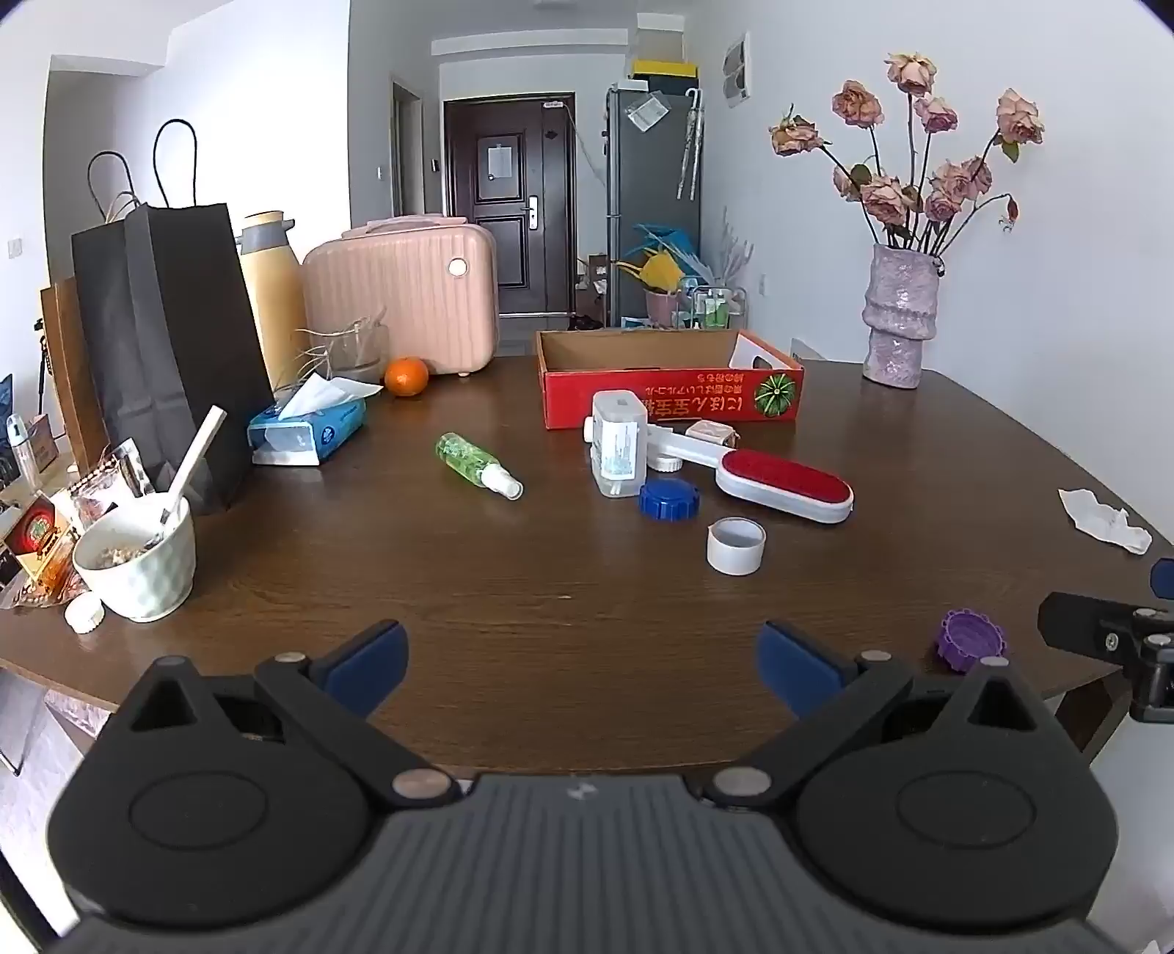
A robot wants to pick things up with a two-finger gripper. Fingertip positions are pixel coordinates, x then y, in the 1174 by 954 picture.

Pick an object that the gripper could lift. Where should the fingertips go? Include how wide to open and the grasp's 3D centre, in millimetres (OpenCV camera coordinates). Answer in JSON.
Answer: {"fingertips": [[635, 520], [699, 489]], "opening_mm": 85, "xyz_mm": [77, 13, 493]}

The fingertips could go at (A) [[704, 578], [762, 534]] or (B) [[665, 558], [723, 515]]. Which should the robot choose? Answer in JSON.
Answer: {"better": "A", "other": "misses"}

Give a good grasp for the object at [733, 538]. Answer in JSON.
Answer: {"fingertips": [[693, 547], [773, 560]]}

